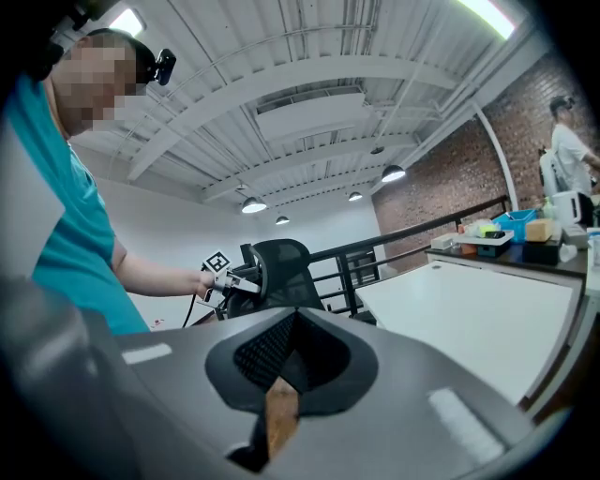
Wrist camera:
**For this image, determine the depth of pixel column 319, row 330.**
Close to 0.07 meters.

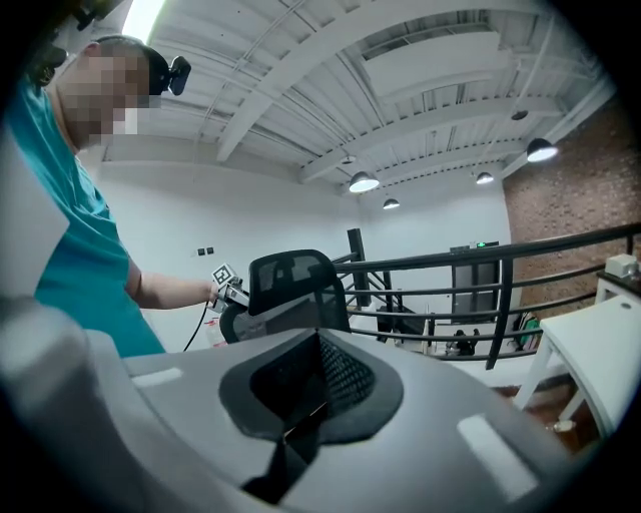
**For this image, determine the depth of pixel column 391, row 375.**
Close to 0.05 meters.

